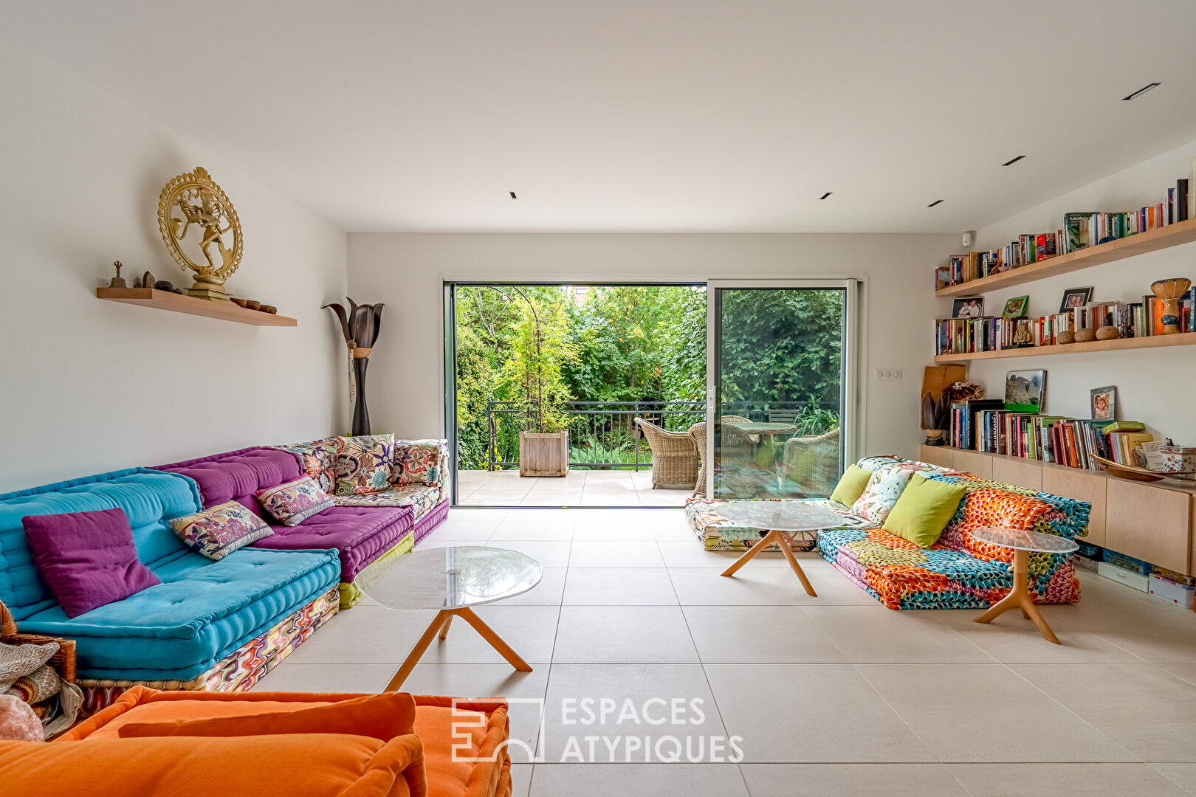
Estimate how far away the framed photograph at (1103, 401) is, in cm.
375.6
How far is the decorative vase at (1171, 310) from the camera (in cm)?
311.7
